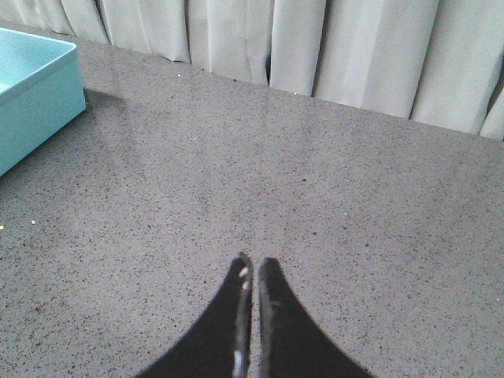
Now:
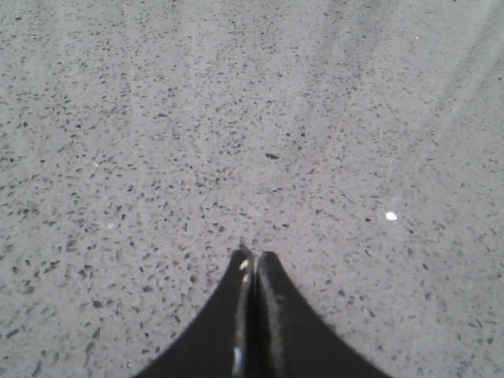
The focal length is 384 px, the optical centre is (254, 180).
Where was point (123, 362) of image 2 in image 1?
out of view
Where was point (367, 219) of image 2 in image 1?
out of view
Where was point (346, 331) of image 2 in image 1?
out of view
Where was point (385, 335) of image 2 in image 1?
out of view
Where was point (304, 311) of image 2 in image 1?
on the gripper
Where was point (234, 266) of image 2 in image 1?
on the gripper
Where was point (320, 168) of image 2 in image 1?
out of view
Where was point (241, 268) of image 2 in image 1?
on the gripper
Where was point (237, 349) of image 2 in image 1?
on the gripper
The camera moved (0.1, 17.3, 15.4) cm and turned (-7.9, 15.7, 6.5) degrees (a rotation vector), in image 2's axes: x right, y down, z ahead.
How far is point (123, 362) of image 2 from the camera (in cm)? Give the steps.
Match in image 1: out of view, so can't triangulate
Depth: about 11.6 cm
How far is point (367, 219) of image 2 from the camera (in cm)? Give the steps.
Match in image 1: out of view, so can't triangulate
Depth: about 16.6 cm
